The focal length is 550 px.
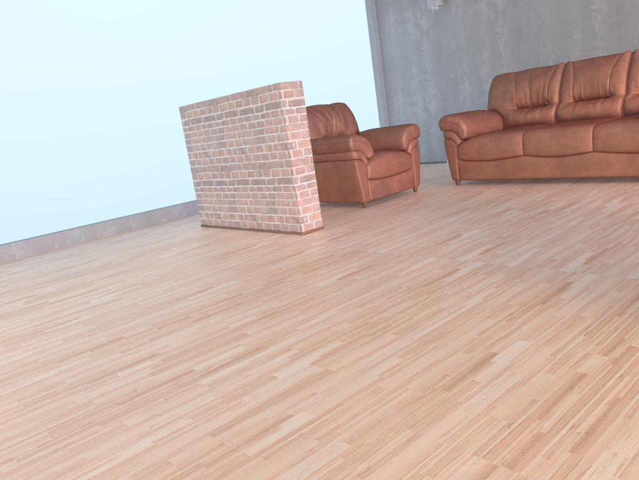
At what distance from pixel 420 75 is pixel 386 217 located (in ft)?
12.3

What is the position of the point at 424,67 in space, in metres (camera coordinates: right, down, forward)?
(1.35, -2.23, 7.14)

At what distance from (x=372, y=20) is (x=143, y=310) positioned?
19.7 ft

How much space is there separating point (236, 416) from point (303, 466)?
1.10 feet

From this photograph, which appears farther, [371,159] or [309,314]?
[371,159]

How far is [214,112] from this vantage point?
14.3 ft

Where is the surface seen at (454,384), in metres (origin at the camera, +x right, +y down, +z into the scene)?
(0.38, 0.41, 1.55)

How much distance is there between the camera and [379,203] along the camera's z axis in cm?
482

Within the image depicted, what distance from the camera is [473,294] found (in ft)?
7.38

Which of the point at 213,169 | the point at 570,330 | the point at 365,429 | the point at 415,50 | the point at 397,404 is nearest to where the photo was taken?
the point at 365,429

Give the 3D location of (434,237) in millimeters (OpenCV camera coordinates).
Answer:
(687, -17, 3302)

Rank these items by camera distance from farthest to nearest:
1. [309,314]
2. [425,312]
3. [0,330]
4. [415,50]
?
1. [415,50]
2. [0,330]
3. [309,314]
4. [425,312]

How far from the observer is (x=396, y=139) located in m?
5.00

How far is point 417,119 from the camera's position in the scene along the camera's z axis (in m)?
7.42

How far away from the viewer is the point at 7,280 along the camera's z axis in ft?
12.7

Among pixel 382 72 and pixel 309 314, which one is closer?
pixel 309 314

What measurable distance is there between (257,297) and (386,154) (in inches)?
101

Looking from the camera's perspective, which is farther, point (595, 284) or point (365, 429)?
point (595, 284)

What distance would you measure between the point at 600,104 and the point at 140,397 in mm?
4407

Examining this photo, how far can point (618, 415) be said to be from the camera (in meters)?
1.30

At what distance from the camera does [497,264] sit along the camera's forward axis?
2.60m

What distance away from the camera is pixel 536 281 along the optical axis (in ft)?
7.49

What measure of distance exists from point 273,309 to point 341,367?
72 cm
